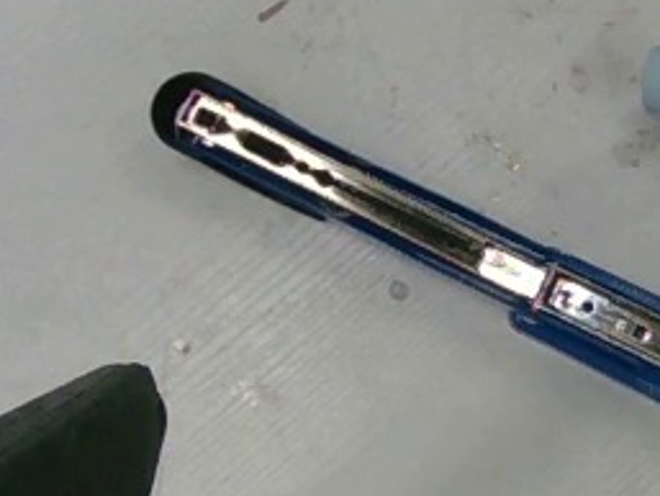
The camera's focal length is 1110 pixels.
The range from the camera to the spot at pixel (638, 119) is 392 mm.
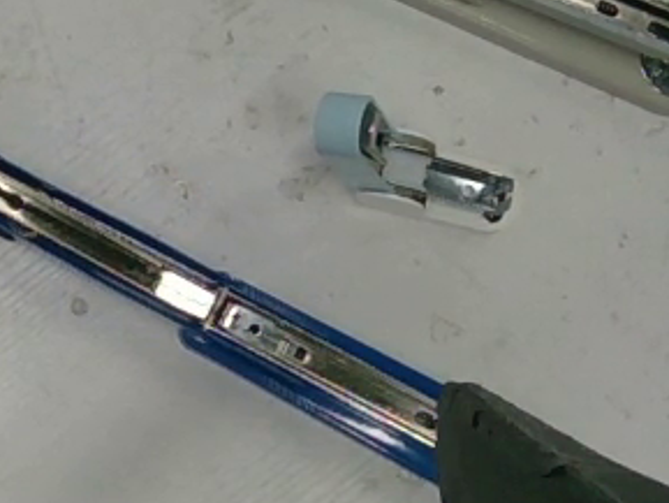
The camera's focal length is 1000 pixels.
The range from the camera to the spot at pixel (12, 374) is 366 mm.
